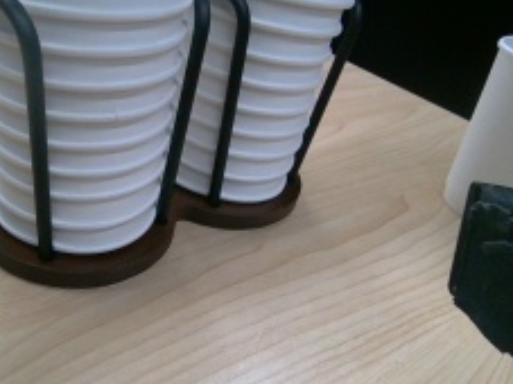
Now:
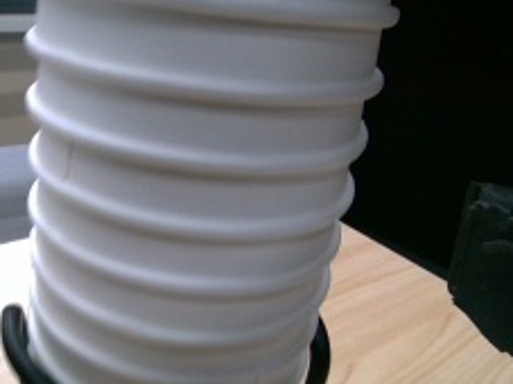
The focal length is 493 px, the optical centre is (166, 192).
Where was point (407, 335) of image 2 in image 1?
[383, 115]
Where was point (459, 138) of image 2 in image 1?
[432, 31]
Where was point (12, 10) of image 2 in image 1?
out of view
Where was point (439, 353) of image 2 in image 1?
[405, 125]
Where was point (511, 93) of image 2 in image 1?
out of view
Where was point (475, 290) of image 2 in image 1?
on the gripper
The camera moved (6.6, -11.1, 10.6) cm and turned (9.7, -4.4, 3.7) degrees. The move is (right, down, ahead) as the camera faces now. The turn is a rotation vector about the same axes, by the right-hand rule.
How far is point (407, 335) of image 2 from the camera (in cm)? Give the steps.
In image 1: (383, 115)
Lens distortion: small
With the camera's turn undone = (383, 115) rotated by (-9.7, 4.4, -3.7) degrees = (423, 182)
Disparity in y = 182 − 335 = -153 px
Pixels from centre = 182 − 192 = -10 px
Depth = (focal length × move down − pixels from centre × move ahead) ÷ disparity = (493 × (-11.1) − (-10) × 10.6) ÷ (-153) = (-5472.3 − (-106)) ÷ (-153) = -5366.3 ÷ (-153) = 35.1 cm
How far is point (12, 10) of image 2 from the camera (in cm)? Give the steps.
In image 1: out of view, so can't triangulate
Estimated depth ≈ 107.1 cm
